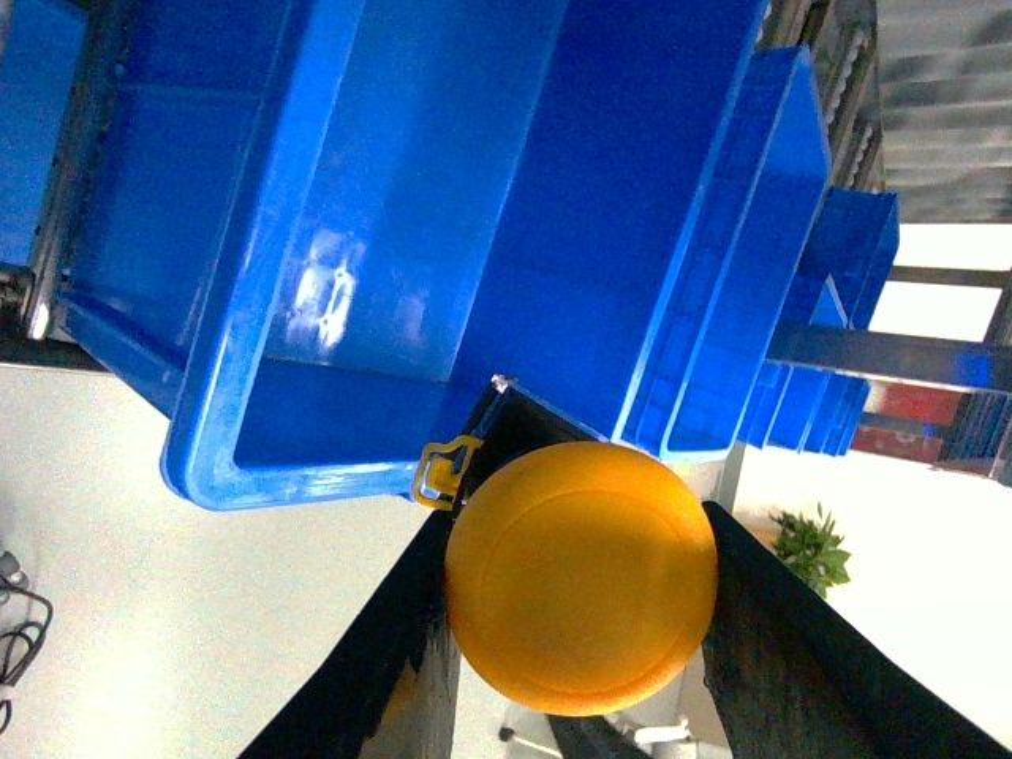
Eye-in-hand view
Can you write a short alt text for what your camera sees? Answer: A gripper holds a round orange object in front of blue plastic bins on a rack.
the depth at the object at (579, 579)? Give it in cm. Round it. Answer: 8
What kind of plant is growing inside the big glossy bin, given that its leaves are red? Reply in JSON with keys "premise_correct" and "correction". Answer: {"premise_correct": false, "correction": "The plant is green, and it is in the background rather than inside the bin."}
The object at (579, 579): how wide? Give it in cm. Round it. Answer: 3
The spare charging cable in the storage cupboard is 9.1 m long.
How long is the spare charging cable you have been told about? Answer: The spare charging cable is 9.1 m long.
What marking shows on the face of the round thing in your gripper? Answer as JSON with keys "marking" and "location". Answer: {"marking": "a faint curved line following the rim", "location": "just inside the edge of the round face"}
